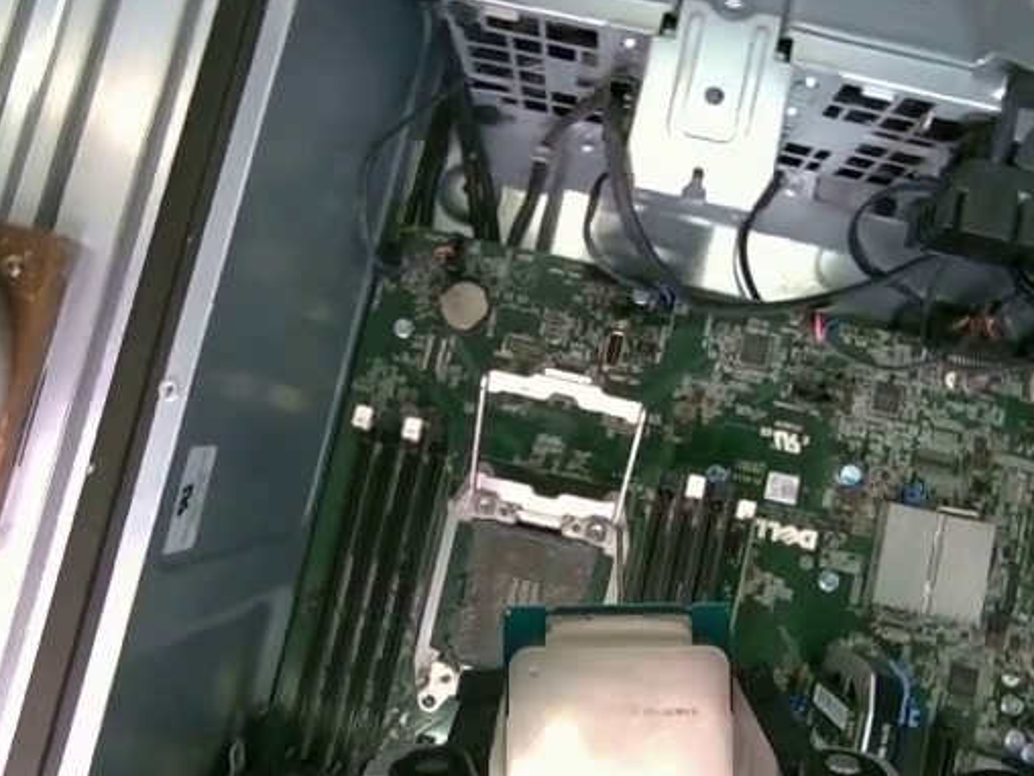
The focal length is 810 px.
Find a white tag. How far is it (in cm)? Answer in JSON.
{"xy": [192, 495], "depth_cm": 22.7}
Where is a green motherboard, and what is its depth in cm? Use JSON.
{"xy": [558, 440], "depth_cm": 33.7}
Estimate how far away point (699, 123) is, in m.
0.264
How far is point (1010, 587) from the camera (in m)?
0.329
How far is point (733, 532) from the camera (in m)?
0.325
